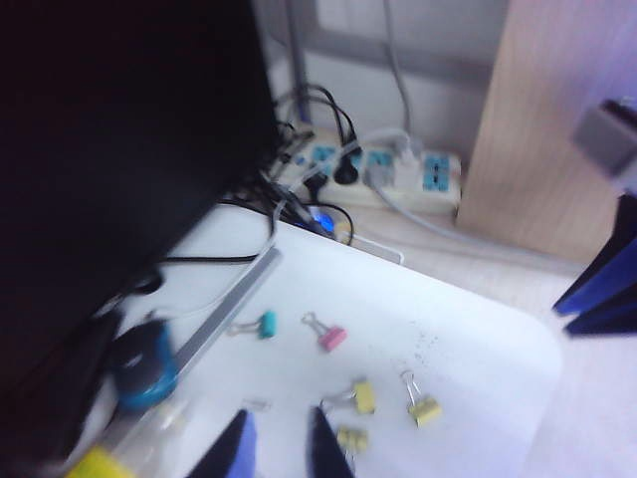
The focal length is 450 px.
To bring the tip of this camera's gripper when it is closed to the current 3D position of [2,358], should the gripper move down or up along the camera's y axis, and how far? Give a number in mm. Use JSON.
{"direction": "down", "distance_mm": 47}

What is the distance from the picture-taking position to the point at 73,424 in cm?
37.5

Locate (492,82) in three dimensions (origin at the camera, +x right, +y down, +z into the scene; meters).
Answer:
(0.158, -0.152, 0.435)

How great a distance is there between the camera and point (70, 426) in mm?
374

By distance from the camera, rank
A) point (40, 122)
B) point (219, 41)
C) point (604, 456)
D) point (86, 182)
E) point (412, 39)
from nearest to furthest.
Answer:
point (40, 122), point (86, 182), point (219, 41), point (604, 456), point (412, 39)

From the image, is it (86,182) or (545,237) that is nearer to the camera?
(86,182)

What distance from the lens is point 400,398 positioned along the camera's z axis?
1.379 feet

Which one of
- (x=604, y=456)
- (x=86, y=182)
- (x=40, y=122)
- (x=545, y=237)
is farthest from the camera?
(x=545, y=237)

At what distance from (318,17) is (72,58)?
1.443 feet

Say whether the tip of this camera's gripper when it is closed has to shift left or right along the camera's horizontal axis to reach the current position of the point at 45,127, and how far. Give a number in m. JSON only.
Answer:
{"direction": "left", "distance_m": 0.167}

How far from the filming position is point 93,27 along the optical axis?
0.286 metres

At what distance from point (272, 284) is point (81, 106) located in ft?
0.872

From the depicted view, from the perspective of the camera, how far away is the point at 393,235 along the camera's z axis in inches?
24.61

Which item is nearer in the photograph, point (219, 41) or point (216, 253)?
point (219, 41)

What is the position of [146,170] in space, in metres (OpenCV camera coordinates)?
(-0.150, -0.058, 0.378)

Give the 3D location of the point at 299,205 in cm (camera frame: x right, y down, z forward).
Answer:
(-3.7, -4.5, 59.1)

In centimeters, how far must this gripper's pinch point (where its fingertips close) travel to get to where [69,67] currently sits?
28.2

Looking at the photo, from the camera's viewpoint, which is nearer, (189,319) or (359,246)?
(189,319)

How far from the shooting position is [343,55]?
0.666 meters

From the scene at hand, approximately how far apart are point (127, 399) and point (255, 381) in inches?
4.37

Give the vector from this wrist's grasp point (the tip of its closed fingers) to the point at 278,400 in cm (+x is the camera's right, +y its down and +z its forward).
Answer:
(-3.6, 11.2, 32.7)

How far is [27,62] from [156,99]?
10.5 cm

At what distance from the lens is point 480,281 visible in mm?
573

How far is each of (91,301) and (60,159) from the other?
13.5 centimetres

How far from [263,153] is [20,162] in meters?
0.285

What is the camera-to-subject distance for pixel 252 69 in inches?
17.68

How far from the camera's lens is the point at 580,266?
1.856ft
